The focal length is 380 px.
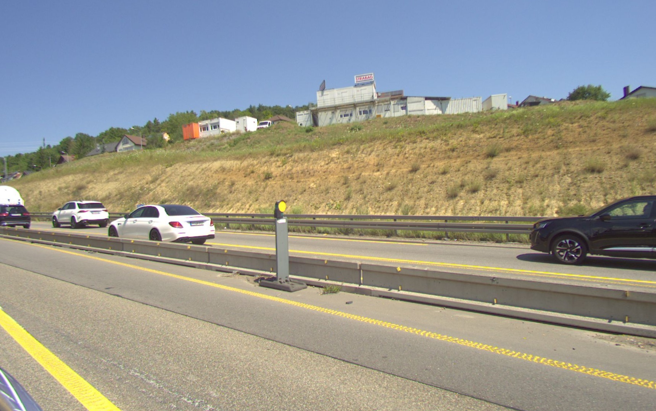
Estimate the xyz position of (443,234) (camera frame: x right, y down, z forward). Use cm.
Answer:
(428, 106, 1441)

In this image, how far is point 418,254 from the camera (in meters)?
10.7

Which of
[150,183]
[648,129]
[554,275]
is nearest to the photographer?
[554,275]

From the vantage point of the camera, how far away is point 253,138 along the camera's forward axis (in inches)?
2091

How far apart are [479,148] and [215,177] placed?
73.9 feet

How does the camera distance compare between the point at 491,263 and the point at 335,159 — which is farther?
the point at 335,159

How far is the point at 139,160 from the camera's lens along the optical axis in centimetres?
5068

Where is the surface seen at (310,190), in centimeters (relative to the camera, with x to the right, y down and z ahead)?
(-118, -96, 2506)

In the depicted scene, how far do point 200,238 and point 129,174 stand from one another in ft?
136

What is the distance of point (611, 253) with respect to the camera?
855cm

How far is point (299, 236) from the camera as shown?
55.9 feet

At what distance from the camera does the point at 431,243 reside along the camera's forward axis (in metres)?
13.3

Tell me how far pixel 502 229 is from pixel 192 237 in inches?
389

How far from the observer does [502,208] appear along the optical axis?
17.0 m

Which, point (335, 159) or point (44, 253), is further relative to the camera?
point (335, 159)

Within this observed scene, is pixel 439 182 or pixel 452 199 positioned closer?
pixel 452 199

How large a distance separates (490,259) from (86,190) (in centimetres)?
5288

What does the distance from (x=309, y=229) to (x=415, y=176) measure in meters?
7.81

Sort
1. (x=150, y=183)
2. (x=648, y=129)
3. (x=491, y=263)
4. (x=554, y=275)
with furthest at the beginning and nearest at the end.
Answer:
1. (x=150, y=183)
2. (x=648, y=129)
3. (x=491, y=263)
4. (x=554, y=275)

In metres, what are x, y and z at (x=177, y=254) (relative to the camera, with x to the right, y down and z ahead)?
(-3.69, 1.16, 9.18)

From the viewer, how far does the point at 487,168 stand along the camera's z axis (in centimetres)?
1990

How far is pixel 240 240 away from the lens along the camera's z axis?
1585 centimetres

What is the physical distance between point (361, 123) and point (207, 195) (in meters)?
24.4
